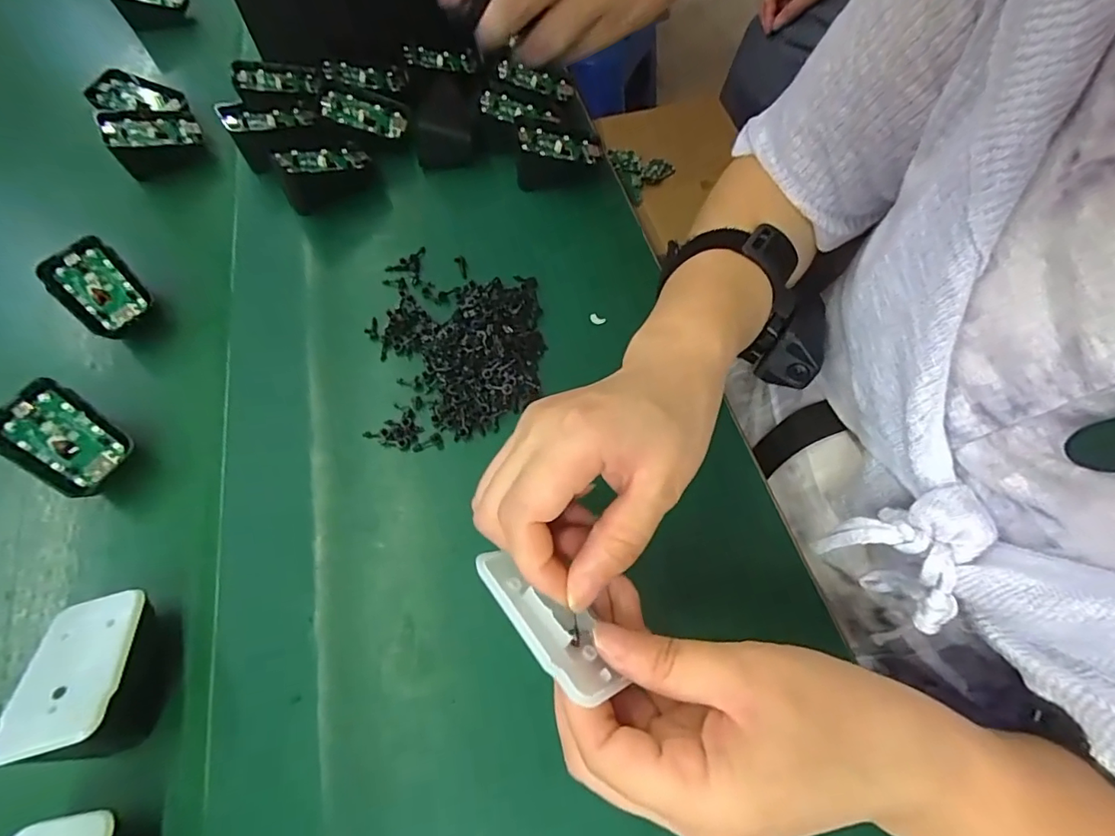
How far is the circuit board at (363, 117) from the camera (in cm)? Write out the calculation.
Edges: (319, 100), (407, 128)
Physical span ≈ 7.5 cm
Span in the image = √((407 - 319)² + (128 - 100)²) = 92 px
Focal length ≈ 530 px
Depth = focal length · physical span / span in the image = 530 · 7.5 / 92 = 43.2 cm
